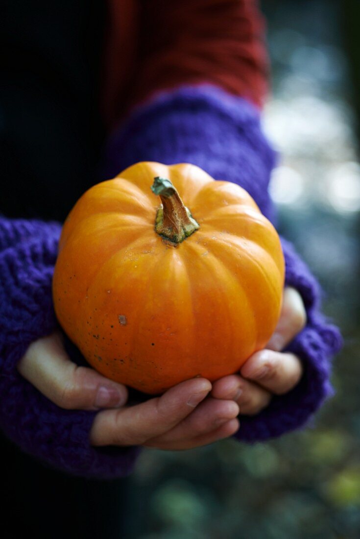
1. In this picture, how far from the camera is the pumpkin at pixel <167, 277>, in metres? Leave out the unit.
0.385
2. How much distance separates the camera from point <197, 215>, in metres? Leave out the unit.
0.414
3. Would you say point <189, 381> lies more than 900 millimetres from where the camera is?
no
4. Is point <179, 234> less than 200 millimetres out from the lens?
no
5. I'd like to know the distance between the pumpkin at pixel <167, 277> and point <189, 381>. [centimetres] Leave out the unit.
5.5
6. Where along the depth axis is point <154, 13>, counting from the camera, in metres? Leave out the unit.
0.563
